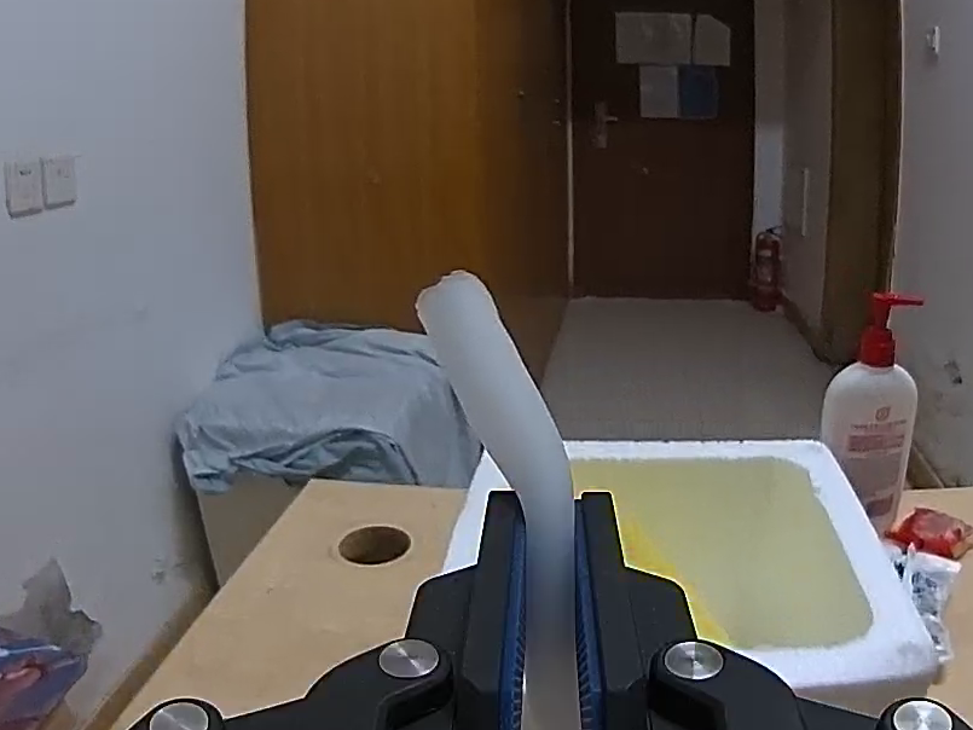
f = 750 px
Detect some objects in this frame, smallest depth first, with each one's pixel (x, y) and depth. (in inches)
1. white pump bottle: [869, 409]; 20.6 in
2. white paper sheet: [712, 36]; 154.5 in
3. white paper sheet: [641, 38]; 156.6 in
4. white paper sheet: [659, 85]; 158.8 in

